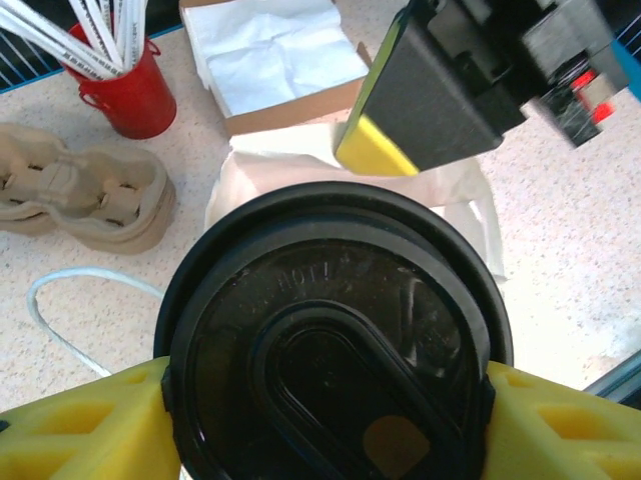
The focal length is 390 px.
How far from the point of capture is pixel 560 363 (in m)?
0.457

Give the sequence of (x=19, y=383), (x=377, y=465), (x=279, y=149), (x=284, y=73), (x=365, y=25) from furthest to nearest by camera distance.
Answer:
(x=365, y=25) → (x=284, y=73) → (x=19, y=383) → (x=279, y=149) → (x=377, y=465)

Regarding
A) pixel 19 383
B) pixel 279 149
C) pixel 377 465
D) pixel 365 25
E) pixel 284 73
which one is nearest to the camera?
pixel 377 465

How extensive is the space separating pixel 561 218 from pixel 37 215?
631mm

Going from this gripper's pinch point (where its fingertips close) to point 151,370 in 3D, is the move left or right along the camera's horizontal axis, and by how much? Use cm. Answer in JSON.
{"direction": "left", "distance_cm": 3.8}

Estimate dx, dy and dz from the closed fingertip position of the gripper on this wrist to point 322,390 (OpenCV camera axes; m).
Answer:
(-0.001, -0.002, -0.011)

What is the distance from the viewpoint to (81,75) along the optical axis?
0.436 meters

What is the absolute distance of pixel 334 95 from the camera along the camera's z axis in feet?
1.688

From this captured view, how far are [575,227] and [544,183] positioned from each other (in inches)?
2.79

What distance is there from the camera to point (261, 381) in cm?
7.9

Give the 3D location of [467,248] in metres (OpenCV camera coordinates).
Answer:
(0.033, 0.002, 0.088)

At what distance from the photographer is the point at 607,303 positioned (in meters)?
0.483

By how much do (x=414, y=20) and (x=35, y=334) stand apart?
0.504 meters

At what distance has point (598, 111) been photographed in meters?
0.122

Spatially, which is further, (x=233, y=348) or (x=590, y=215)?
(x=590, y=215)

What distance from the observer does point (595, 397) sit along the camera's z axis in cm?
7.1

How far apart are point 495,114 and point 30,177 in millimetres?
491

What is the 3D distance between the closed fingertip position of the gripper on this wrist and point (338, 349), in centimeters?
1.5

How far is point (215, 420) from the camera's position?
8.1 cm

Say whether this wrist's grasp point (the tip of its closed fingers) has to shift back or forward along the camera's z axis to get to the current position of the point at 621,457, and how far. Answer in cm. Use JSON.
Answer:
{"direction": "back", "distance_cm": 3.8}

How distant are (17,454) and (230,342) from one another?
0.038 m

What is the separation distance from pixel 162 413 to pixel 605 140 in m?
0.678

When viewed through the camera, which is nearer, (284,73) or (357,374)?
(357,374)

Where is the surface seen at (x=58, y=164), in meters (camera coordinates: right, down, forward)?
(-0.275, -0.079, 0.405)

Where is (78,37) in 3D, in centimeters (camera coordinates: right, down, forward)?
(-28.0, -23.4, 44.6)

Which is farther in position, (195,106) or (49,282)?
(195,106)

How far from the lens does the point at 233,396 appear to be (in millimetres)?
82
